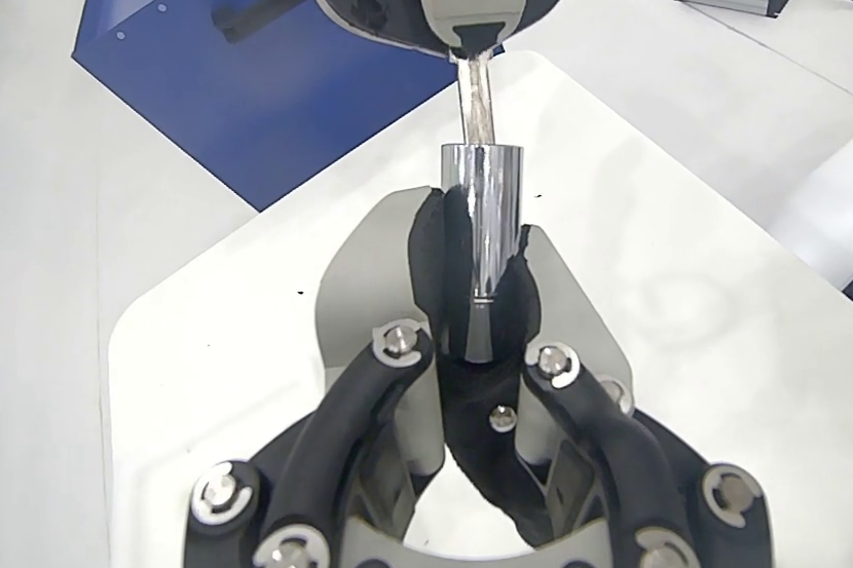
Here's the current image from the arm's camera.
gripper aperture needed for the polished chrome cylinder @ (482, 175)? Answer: Somewhere near 1.5 centimeters.
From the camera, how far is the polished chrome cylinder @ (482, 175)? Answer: Close to 10.9 centimeters.
